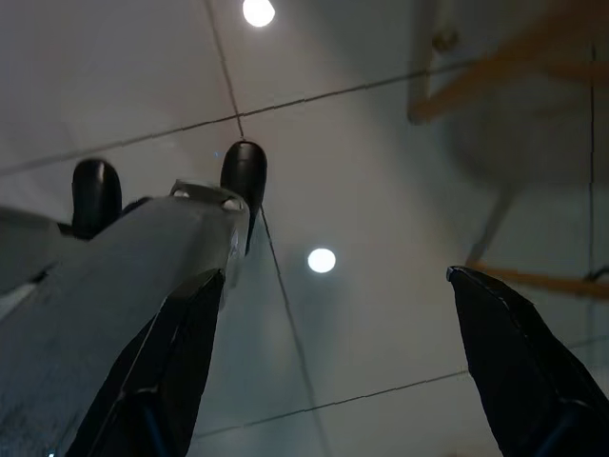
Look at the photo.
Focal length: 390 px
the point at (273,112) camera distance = 69.9 cm.
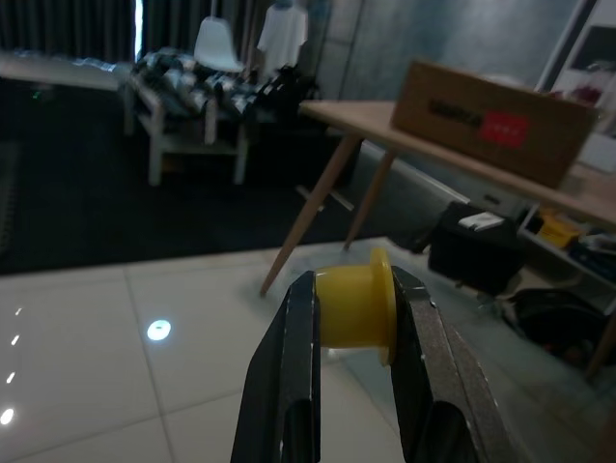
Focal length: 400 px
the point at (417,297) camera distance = 8.7 cm.
